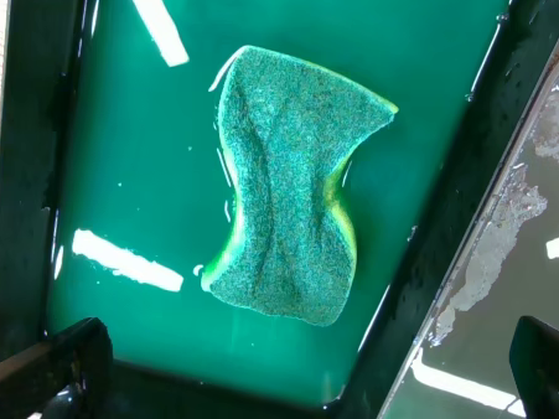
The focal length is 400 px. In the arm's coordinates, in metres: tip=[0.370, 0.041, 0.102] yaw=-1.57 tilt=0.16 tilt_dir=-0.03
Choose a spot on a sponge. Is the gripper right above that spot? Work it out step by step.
Sponge: pixel (299, 115)
Where the gripper would land: (310, 222)
Gap right in the image ≈ -0.004 m
Gap up in the image ≈ 0.044 m
Image right, in the arm's axes = (cos(yaw), sin(yaw)) = (cos(-1.57), sin(-1.57)) = (0.001, -1.000)
Image up, in the arm's axes = (-sin(yaw), cos(yaw)) = (1.000, 0.001)
Move = gap right × image right + gap up × image up = -0.004 × (0.001, -1.000) + 0.044 × (1.000, 0.001) = (0.044, 0.004) m
Goal = tip + move = (0.370, 0.041) + (0.044, 0.004) = (0.414, 0.045) m
Distance to move = √(0.044² + 0.004²) = 0.044 m
Lined up (within 0.02 m)? 0.044 ≥ 0.02, so no
